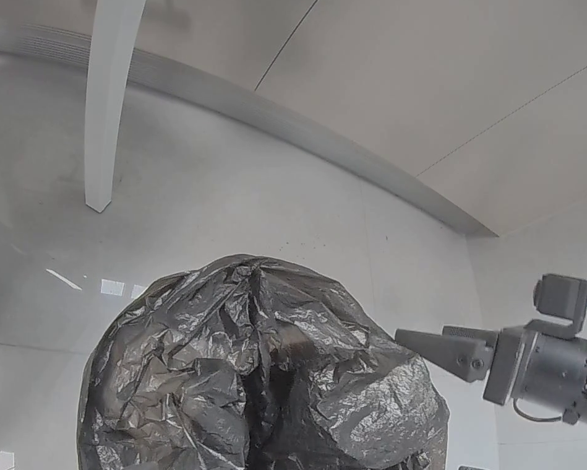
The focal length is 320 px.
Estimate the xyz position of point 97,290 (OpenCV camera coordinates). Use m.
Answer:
(-0.246, 0.059, 0.362)

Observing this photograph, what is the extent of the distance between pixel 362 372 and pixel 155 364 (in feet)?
0.386

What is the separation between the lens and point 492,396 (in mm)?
168

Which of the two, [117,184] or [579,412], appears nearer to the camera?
[579,412]

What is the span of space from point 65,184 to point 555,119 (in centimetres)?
81.7

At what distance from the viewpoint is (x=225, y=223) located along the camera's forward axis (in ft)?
1.670

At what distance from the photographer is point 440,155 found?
0.622m

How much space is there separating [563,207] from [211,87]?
886 mm

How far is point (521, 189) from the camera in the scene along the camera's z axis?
68.0 cm

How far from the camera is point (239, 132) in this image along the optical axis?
62.3 centimetres

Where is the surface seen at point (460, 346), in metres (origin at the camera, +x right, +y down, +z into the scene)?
(0.109, 0.068, 0.184)

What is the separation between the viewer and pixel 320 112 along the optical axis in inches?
21.81

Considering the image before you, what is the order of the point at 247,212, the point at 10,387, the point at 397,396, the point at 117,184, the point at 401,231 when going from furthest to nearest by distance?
the point at 401,231, the point at 247,212, the point at 117,184, the point at 10,387, the point at 397,396

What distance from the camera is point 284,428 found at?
0.181 meters

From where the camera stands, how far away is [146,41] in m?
0.424

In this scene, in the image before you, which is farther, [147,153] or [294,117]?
[294,117]

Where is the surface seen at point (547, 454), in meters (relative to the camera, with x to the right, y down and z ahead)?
(0.633, 0.497, 0.524)

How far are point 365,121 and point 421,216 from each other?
402 millimetres

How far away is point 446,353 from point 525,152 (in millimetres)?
600

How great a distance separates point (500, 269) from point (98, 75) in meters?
0.987

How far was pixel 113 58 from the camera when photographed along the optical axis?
0.773 ft

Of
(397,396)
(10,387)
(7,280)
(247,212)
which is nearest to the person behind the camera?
(397,396)
